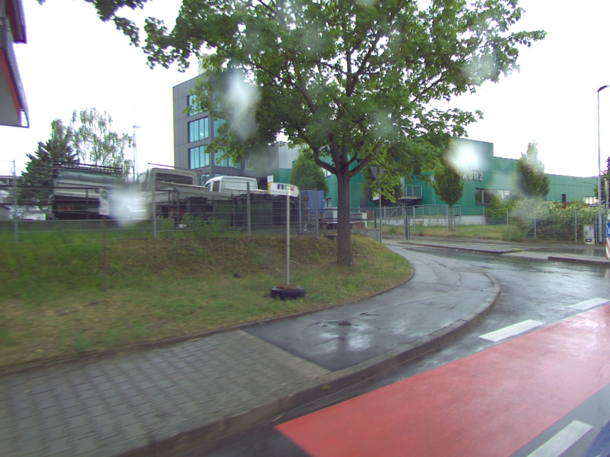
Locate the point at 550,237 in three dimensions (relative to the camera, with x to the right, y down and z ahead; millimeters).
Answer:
(17040, 619, 26151)

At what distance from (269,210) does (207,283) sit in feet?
18.0

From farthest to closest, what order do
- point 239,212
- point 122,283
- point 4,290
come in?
1. point 239,212
2. point 122,283
3. point 4,290

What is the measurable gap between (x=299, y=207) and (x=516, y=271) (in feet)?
22.5

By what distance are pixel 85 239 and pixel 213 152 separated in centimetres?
392

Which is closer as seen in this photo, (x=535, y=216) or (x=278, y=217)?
(x=278, y=217)

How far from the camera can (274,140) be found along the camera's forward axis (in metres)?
9.88

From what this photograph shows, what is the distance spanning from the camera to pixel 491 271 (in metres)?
10.4

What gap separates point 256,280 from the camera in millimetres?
8192

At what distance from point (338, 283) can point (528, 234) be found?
904 inches

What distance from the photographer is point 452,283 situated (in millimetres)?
8370

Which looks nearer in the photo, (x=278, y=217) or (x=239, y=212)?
(x=278, y=217)

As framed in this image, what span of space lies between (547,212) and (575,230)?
3042 mm

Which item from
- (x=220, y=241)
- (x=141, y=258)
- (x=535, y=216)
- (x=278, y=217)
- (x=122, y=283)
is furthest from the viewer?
(x=535, y=216)

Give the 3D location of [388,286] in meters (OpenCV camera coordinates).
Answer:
(1.74, 1.17, 7.98)

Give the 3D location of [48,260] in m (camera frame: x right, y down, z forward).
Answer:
(-4.50, 0.54, 6.93)

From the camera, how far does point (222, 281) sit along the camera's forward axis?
26.0ft

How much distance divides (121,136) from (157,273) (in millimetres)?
43688

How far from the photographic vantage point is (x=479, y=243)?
72.9ft

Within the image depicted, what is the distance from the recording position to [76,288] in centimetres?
648

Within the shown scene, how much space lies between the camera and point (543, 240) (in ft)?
83.5

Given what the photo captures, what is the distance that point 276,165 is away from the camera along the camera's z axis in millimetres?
61266

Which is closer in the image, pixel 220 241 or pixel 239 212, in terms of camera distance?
pixel 220 241
